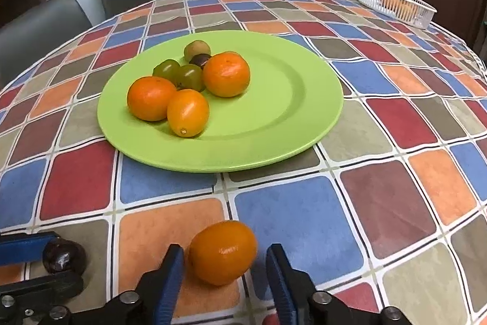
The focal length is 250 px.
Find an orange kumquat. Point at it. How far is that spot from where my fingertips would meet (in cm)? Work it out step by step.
Where the fingertips would meet: pixel (227, 252), depth ≈ 12.9 cm
Orange kumquat: pixel (222, 252), depth ≈ 10.9 cm
Ahead = object depth - fingertip depth = 10.9 - 12.9 = -2.0 cm
Right of the fingertips ≈ -0.2 cm
Down from the fingertips ≈ -0.5 cm
Distance = √(ahead² + right² + down²) = √((-2.0)² + (-0.2)² + (-0.5)²) = 2.1 cm
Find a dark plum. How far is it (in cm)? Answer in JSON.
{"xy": [63, 257], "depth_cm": 11.6}
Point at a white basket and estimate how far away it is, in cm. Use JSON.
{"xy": [395, 1], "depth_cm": 40.7}
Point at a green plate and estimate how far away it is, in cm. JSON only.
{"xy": [294, 98], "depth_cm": 20.1}
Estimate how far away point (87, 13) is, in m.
0.731
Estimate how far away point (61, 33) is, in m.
0.598
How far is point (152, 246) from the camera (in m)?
0.140
